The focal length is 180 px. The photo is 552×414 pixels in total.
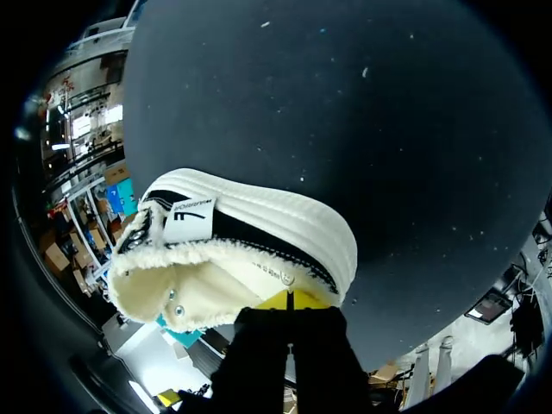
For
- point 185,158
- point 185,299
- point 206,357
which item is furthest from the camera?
point 206,357

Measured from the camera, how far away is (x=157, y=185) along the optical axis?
0.496ft

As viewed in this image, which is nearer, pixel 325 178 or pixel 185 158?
pixel 325 178

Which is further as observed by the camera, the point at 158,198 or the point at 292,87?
the point at 158,198

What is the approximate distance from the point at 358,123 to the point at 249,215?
0.246ft

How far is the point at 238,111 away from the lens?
105 mm

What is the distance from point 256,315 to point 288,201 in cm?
6.3

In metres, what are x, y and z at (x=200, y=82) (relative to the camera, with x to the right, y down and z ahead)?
(-0.074, -0.117, 0.106)

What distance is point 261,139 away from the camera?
10.8 cm

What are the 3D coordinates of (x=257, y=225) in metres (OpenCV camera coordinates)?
(-0.015, 0.002, 0.092)

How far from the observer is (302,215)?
0.095 metres

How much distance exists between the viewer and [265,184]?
12.3 cm

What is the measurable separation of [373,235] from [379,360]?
0.193m

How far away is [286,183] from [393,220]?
0.069 m

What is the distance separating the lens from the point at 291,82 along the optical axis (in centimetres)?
8.0

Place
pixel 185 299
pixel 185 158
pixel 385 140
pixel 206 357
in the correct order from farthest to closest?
1. pixel 206 357
2. pixel 185 158
3. pixel 185 299
4. pixel 385 140

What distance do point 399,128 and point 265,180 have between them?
3.54 inches

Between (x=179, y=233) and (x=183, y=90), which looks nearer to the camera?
(x=179, y=233)

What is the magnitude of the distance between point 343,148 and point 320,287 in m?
0.070

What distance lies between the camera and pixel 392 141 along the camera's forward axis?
2.81 inches

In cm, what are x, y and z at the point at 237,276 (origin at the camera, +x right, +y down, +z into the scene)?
(-4.1, 4.6, 14.0)

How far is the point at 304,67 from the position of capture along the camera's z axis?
7.2cm

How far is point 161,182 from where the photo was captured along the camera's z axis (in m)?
0.150
